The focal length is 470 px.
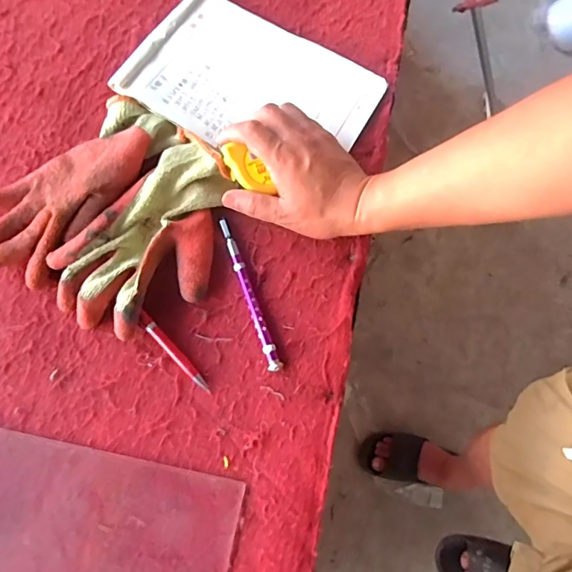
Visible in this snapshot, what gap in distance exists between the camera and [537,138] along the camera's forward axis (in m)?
0.337

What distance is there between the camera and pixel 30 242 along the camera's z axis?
463 mm

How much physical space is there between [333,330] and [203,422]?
156mm

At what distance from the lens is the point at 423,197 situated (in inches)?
16.32

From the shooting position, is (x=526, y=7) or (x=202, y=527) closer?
(x=202, y=527)

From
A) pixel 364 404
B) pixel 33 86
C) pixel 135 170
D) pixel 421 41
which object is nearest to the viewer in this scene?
pixel 135 170

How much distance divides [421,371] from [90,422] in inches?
41.85

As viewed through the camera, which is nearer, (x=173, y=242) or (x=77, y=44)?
(x=173, y=242)

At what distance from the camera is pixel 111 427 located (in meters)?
0.448

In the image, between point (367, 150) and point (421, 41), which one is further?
point (421, 41)

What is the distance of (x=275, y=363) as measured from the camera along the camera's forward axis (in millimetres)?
460

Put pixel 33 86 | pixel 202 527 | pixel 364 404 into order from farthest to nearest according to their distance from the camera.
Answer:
pixel 364 404 → pixel 33 86 → pixel 202 527

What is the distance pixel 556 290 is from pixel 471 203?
1233 millimetres

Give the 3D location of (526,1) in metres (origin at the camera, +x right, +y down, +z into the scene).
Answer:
(0.864, -1.019, 1.679)

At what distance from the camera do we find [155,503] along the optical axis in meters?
0.435

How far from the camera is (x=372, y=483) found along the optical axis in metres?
1.232

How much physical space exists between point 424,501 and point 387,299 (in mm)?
556

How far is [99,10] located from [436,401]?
1.193 metres

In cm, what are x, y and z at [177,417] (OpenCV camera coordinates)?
(-10.5, 12.7, 45.2)

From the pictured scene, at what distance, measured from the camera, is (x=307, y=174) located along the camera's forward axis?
45.3 centimetres

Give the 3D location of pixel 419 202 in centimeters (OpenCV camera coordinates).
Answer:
(12.0, -7.5, 41.9)

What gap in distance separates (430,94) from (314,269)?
1.322 m

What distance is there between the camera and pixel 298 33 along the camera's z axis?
56.5cm
